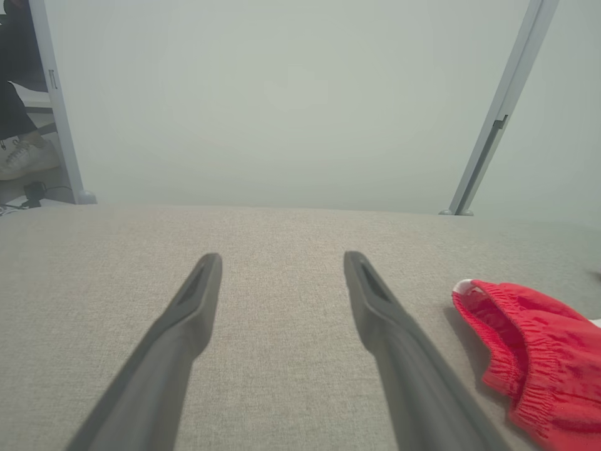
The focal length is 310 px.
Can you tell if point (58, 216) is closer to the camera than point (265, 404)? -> no
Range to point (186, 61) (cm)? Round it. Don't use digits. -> sixty-three centimetres
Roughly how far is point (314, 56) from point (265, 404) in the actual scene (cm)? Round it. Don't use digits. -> sixty-six centimetres
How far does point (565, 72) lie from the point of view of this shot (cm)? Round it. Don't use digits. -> seventy-five centimetres
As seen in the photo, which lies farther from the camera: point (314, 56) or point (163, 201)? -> point (163, 201)
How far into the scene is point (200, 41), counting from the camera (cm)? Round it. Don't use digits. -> sixty-one centimetres
